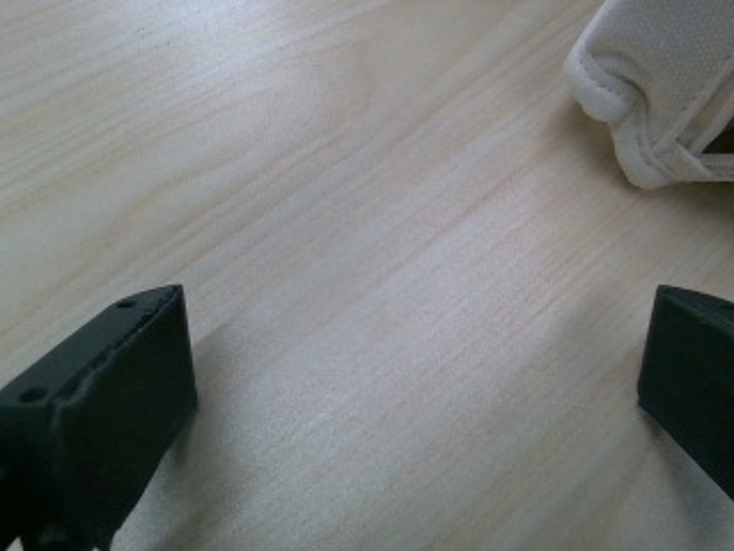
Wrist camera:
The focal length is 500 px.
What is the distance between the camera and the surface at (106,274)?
About 12.3 centimetres.
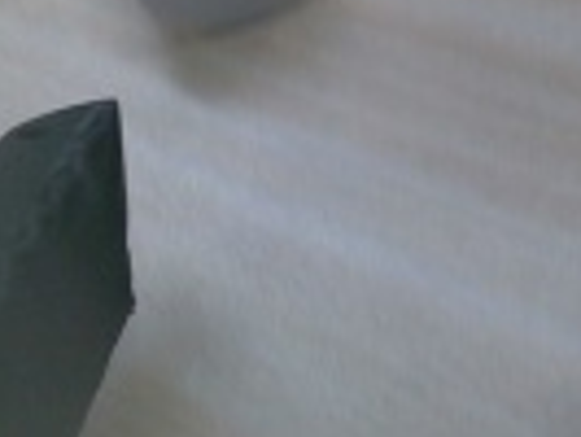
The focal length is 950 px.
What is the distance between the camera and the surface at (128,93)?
About 13.0 centimetres.
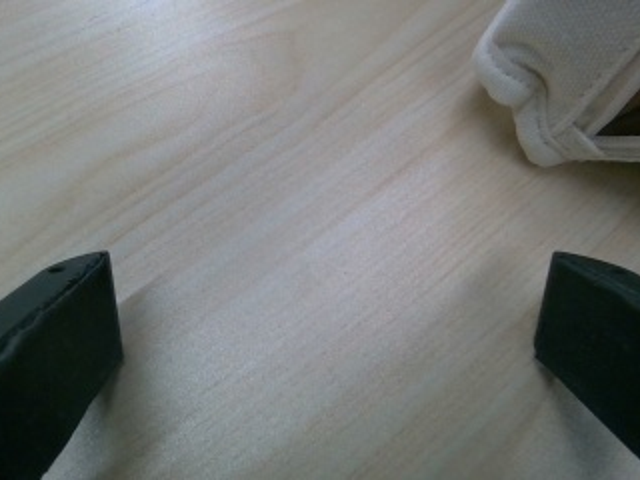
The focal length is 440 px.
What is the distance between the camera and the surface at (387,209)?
About 12.9 centimetres.
